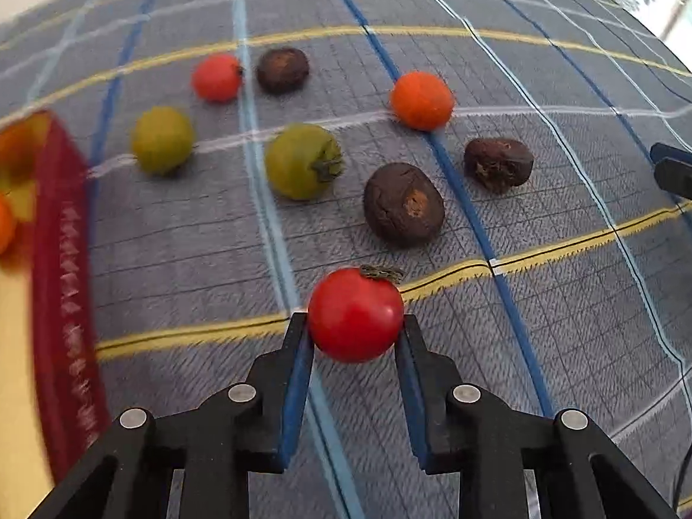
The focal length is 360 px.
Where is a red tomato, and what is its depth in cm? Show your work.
Position in the image: (355, 313)
Edges: (310, 299), (398, 334)
Size in pixels = √((398 - 310)² + (334 - 299)²) = 95 px
Actual size ≈ 3.0 cm
Depth = focal length × actual size / size in pixels = 360 × 3.0 / 95 = 11.4 cm
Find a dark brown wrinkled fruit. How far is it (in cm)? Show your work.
Position in the image: (404, 209)
Edges: (376, 171), (427, 242)
Size in pixels = √((427 - 376)² + (242 - 171)²) = 87 px
Actual size ≈ 3.9 cm
Depth = focal length × actual size / size in pixels = 360 × 3.9 / 87 = 16.1 cm
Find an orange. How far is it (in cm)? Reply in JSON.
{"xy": [421, 100], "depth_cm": 19.3}
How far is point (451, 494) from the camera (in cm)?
11.1
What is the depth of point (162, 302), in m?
0.15
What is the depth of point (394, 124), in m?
0.21
